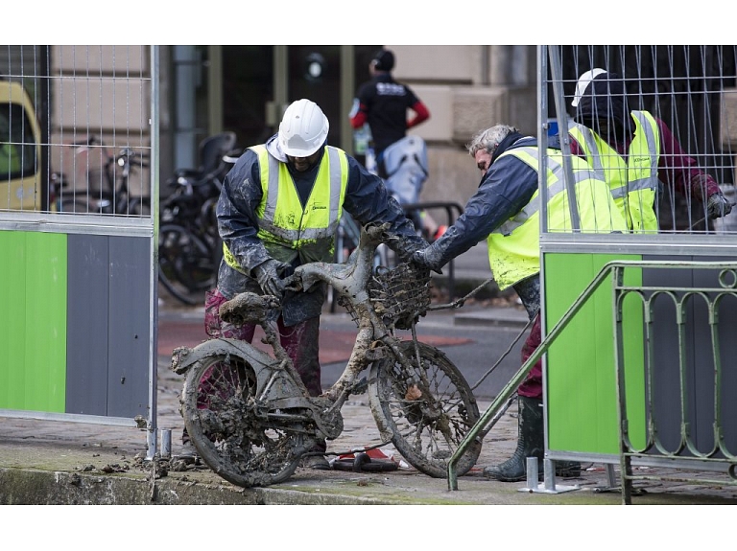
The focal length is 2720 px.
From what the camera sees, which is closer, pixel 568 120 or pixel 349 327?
pixel 568 120

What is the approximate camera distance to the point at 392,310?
13500 millimetres

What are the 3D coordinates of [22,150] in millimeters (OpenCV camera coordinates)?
(-2030, -732, 15977)

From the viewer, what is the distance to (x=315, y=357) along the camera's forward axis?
14.2 metres

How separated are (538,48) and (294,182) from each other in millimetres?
1827

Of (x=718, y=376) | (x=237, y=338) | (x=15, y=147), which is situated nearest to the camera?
(x=718, y=376)

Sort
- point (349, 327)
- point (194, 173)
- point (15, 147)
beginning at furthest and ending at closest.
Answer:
point (194, 173)
point (349, 327)
point (15, 147)

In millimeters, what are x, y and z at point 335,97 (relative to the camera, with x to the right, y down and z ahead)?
(-433, -2337, 35656)

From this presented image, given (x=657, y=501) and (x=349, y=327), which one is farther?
(x=349, y=327)

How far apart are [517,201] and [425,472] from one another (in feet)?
4.59

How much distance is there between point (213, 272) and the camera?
28266mm

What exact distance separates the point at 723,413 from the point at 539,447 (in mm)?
1919

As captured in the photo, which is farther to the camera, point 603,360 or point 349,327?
point 349,327

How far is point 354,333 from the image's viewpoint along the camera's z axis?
24047 mm

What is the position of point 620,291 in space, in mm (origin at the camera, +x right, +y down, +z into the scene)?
(1083, 70, 11703)

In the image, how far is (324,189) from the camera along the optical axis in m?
13.7

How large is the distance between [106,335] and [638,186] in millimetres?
2927

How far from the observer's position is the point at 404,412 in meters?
13.5

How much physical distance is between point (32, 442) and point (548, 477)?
391cm

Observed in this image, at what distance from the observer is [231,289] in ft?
45.9

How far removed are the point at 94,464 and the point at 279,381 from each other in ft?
4.56

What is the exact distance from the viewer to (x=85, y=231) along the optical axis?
1419 centimetres

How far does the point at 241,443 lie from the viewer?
41.8ft
